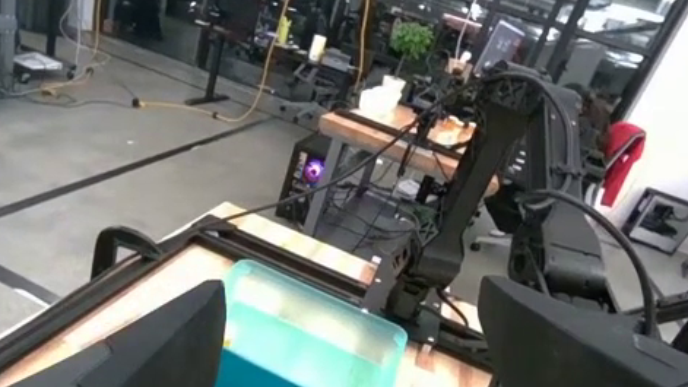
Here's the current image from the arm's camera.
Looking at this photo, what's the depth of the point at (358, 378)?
62.6 cm.
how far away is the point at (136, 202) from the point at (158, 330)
292.0 cm.
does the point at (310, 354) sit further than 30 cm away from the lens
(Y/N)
Y.
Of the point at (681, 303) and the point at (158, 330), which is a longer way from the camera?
The point at (681, 303).
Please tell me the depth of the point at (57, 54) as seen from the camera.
473.3 cm.
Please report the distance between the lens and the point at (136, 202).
273.2 cm.
